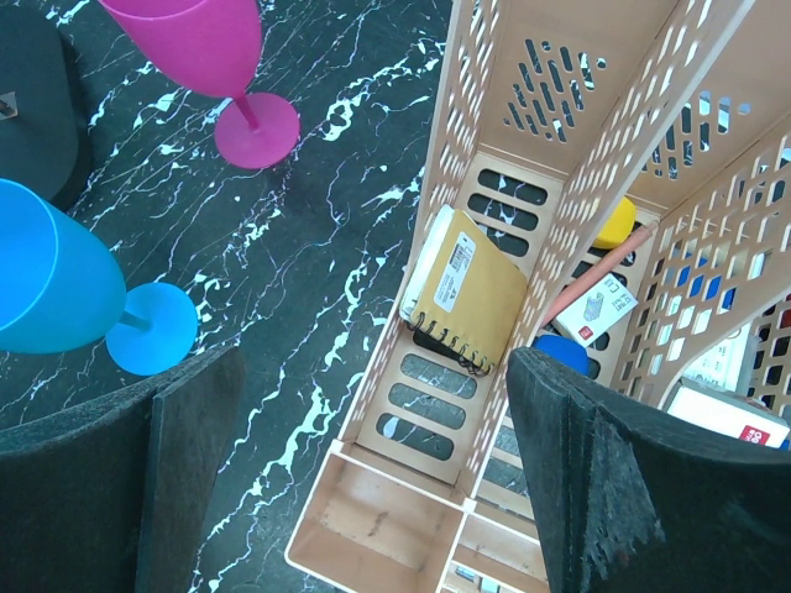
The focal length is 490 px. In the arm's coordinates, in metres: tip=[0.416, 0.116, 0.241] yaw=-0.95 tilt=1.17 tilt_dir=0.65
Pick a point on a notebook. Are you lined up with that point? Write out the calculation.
Notebook: pixel (476, 298)
Spot straight below the gripper: (397, 408)
Gap right in the picture ≈ 0.055 m
Gap up in the picture ≈ 0.069 m
Picture right, in the arm's axes = (cos(yaw), sin(yaw)) = (cos(-0.95), sin(-0.95)) = (0.582, -0.813)
Picture up, in the arm's axes = (-sin(yaw), cos(yaw)) = (0.813, 0.582)
Move = gap right · picture right + gap up · picture up = 0.055 · (0.582, -0.813) + 0.069 · (0.813, 0.582) = (0.088, -0.005) m
New position = tip + move = (0.416, 0.116) + (0.088, -0.005) = (0.504, 0.111) m
Length of the move = √(0.088² + (-0.005)²) = 0.088 m
Lined up (within 0.02 m)? 0.088 ≥ 0.02, so no
